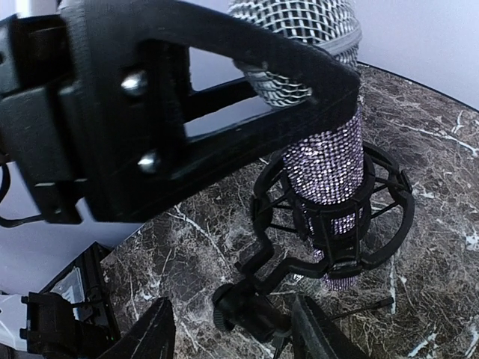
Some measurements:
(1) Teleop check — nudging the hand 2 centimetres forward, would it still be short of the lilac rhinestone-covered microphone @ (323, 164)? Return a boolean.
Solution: true
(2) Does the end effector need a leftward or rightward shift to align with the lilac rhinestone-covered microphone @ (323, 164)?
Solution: right
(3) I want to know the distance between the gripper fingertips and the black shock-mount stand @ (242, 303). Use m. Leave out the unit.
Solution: 0.021
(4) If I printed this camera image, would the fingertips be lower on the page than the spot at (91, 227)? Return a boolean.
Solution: true
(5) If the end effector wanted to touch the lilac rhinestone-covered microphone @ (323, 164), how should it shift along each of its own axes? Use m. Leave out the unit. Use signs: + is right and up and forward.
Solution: [0.038, 0.048, 0.034]
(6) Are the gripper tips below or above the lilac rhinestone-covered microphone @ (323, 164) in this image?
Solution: below
